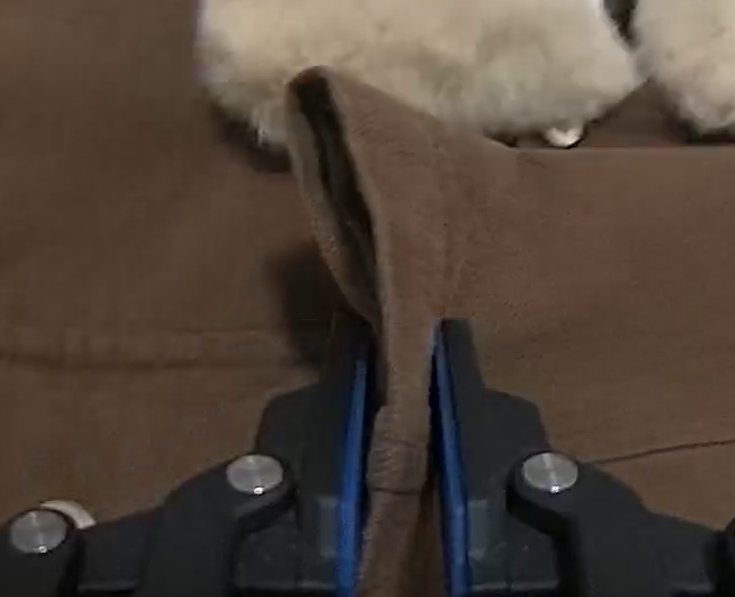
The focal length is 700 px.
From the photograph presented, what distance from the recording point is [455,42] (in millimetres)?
145

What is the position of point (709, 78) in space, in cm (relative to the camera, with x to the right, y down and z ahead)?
(9.6, -5.9, 17.4)

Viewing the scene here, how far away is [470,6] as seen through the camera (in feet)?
0.478

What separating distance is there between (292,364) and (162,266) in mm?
34

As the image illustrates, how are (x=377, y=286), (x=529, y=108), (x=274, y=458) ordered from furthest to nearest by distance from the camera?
(x=529, y=108) → (x=377, y=286) → (x=274, y=458)

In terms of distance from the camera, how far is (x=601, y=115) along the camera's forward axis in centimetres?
16.8

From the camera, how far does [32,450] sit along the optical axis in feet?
0.399

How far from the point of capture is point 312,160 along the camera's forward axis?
12.9 centimetres

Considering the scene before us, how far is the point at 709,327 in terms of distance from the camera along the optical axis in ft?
0.471

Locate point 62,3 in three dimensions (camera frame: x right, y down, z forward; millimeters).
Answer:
(-76, -69, 149)

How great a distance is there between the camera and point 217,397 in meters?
0.123

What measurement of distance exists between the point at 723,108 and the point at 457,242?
98mm

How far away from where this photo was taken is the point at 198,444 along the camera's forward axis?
0.119 meters

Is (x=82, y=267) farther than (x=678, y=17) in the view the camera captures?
No

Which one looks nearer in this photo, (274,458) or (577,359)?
(274,458)

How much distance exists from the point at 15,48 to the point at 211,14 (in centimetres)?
4.9

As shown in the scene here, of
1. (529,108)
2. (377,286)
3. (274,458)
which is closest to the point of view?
(274,458)

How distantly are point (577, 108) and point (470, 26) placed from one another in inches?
1.39

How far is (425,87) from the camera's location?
145mm

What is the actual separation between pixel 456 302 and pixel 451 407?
0.038m

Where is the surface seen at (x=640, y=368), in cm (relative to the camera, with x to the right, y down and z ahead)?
(5.6, 1.6, 13.7)

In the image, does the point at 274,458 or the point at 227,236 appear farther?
the point at 227,236
